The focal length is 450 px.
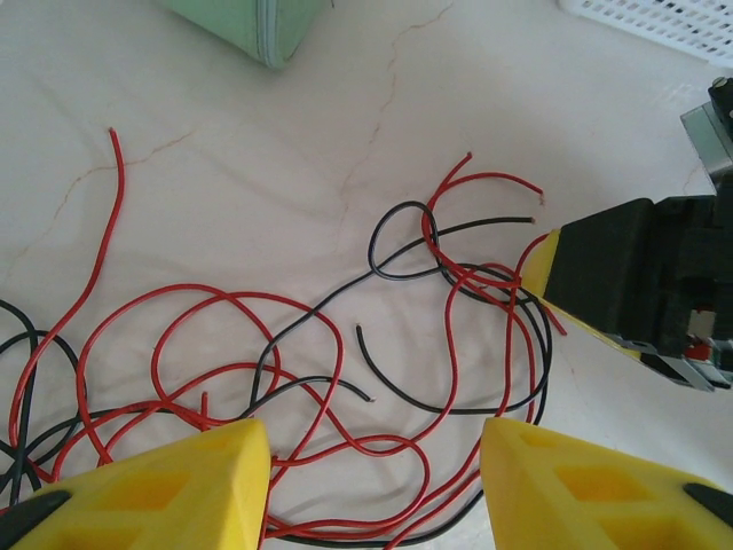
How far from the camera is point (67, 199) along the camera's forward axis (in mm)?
253

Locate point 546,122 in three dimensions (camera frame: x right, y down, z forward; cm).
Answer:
(14.0, -11.9, 35.0)

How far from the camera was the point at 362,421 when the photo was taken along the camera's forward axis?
264mm

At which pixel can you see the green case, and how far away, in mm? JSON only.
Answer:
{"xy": [242, 17], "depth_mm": 244}

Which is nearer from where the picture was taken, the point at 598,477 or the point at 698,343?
the point at 598,477

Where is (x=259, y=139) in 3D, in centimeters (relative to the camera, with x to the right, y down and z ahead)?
(-6.9, -8.7, 29.0)

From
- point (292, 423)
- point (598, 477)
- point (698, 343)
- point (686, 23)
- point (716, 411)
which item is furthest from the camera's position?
point (686, 23)

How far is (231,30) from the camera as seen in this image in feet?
0.851

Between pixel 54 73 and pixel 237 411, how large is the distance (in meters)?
0.229

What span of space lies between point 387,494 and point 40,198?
0.847 ft

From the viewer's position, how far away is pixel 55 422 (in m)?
0.227

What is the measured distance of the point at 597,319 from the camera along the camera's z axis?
181 millimetres

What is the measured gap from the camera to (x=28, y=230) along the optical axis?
0.803ft

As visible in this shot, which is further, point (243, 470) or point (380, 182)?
point (380, 182)

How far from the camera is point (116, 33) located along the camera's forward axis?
0.926 ft

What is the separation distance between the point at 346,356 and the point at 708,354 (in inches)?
6.97

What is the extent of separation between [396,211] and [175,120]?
5.93 inches

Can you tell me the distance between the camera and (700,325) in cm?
15.1
